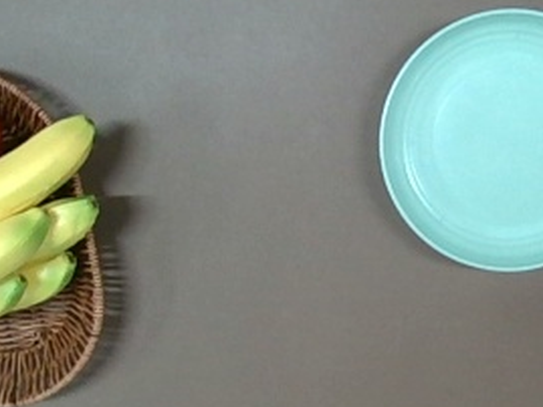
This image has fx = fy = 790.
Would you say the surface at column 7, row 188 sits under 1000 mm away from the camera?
yes
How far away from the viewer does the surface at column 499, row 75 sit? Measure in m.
0.587 m
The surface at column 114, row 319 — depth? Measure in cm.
69.2 cm
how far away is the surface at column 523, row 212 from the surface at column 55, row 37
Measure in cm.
39.5 cm
